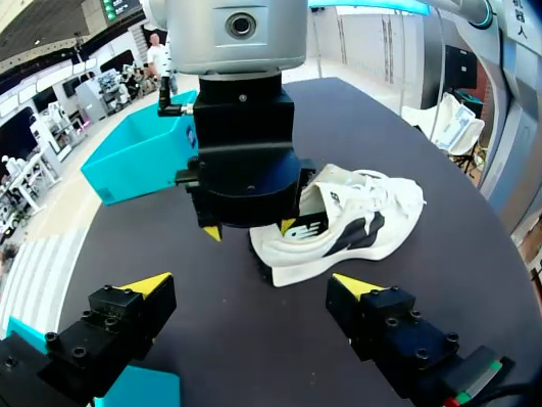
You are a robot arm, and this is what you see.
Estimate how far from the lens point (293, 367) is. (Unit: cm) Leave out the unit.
20.6
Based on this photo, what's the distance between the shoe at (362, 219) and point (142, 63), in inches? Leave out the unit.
308.0
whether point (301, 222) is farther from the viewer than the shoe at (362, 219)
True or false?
True
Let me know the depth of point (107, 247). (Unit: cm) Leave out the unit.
37.6
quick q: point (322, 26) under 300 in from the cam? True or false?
True
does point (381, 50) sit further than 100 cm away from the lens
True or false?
True
